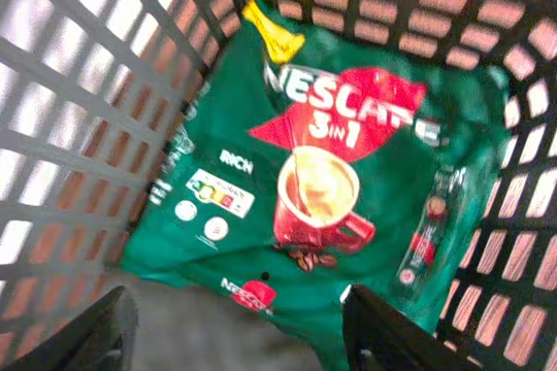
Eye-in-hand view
In the approach direction, what's the distance between the fingertips and the packet at (331, 176)?
11.8 cm
what sideways move puts the gripper in line with the packet at (331, 176)?
right 5.1 cm
